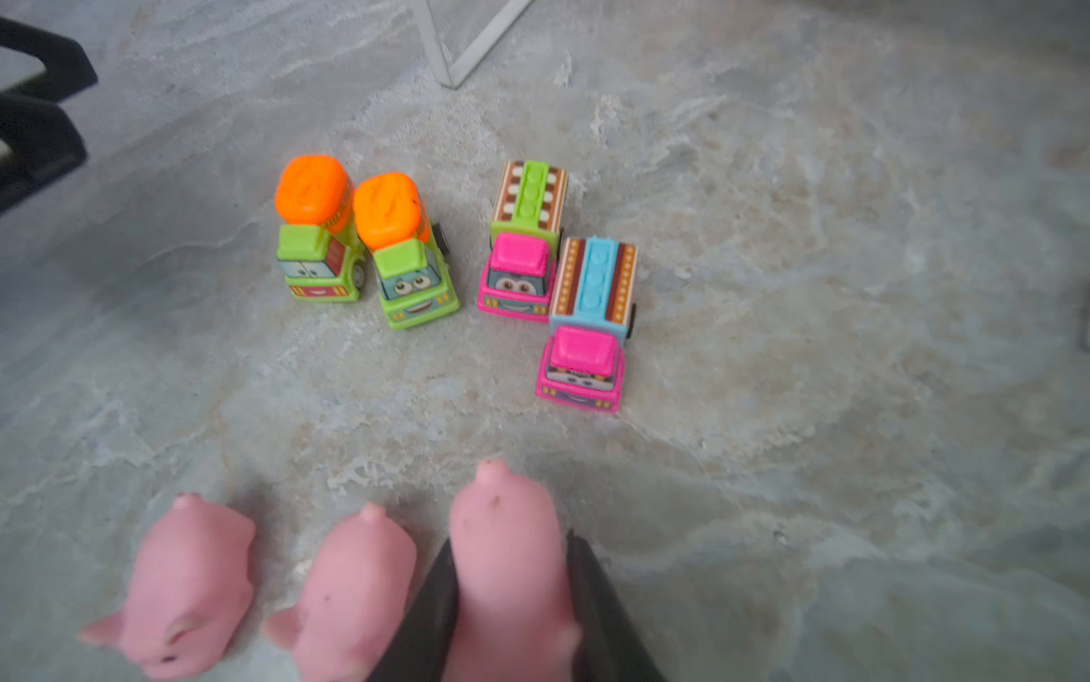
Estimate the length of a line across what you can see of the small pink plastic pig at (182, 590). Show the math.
Actual span ≈ 3.7 cm
Edge pixels: (135, 558), (235, 627)
Span in the image = √((235 - 135)² + (627 - 558)²) = 121 px
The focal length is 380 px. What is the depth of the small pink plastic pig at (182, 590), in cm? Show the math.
Depth = focal length × actual span / span in the image = 380 × 3.7 / 121 = 11.6 cm
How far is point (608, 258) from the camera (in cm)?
12.4
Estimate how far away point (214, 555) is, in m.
0.122
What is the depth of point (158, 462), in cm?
15.5
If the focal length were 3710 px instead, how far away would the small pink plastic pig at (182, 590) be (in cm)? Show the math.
Depth = focal length × actual span / span in the image = 3710 × 3.7 / 121 = 113.4 cm
